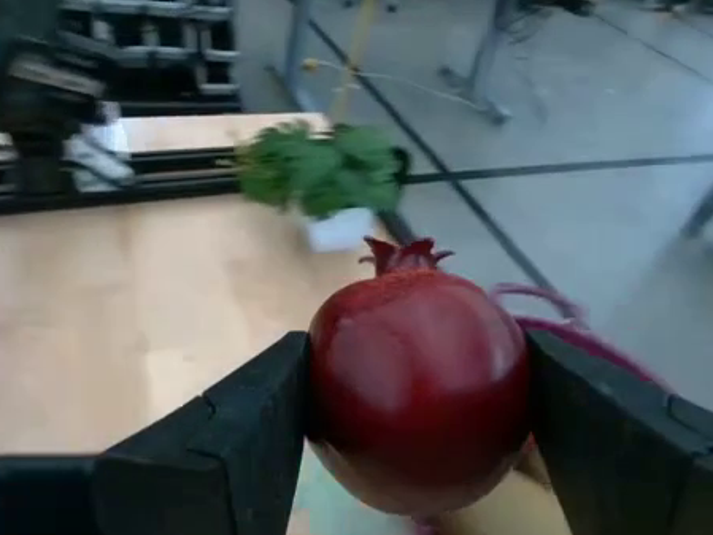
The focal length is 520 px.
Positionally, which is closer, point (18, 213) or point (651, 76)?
point (18, 213)

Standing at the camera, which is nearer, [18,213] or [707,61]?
[18,213]

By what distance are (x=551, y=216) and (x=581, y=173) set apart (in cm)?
54.8

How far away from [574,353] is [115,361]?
0.43 meters

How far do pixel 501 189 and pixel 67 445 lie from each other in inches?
90.40

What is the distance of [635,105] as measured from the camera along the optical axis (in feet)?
11.92

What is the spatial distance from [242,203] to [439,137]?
224.2 cm

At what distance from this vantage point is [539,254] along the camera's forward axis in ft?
6.93

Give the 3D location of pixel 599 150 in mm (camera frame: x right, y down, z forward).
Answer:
(1419, -686, 2966)

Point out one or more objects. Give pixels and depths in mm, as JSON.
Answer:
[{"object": "dark red ball", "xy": [420, 378], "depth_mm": 87}]

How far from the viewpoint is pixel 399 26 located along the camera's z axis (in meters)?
3.89

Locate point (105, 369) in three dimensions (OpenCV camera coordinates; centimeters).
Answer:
(-21.1, 8.5, 43.3)

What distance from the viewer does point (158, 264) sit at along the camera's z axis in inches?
20.84

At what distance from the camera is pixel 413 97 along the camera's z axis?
2.99 metres

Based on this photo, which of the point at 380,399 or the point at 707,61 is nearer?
the point at 380,399

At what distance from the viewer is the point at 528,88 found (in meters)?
3.48

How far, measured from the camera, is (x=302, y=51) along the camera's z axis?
112.15 inches

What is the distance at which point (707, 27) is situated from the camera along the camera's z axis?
4.99 meters
